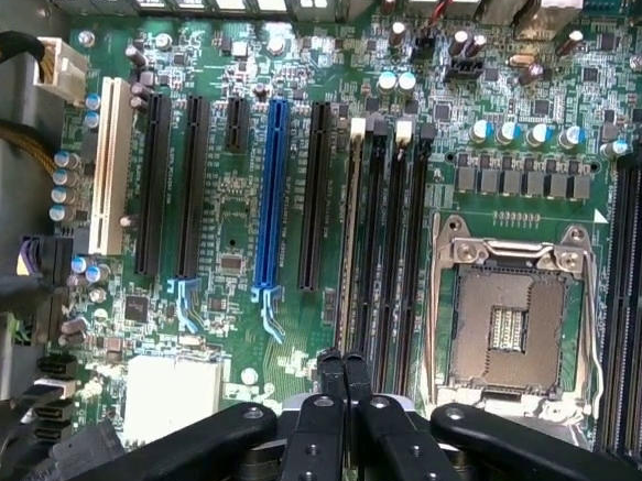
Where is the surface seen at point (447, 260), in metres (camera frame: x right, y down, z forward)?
(0.059, 0.009, 0.206)

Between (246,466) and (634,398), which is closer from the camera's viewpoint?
(246,466)

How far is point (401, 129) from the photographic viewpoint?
0.628 ft

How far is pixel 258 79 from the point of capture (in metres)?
0.216

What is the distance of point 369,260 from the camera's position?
0.208 metres

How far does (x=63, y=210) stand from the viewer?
21.1 cm

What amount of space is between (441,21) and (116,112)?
0.162 meters

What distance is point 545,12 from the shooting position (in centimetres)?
18.4

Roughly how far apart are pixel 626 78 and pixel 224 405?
0.247 metres

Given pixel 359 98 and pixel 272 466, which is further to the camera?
pixel 359 98

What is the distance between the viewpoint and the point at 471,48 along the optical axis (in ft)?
0.665

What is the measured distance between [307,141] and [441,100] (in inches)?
2.62

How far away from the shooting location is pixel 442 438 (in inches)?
3.91

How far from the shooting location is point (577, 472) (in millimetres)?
78

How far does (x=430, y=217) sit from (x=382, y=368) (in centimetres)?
7.5

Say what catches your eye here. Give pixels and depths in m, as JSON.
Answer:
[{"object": "black motherboard", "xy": [286, 196], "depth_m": 0.213}]

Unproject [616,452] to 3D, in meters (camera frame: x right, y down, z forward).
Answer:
(0.134, 0.097, 0.198)
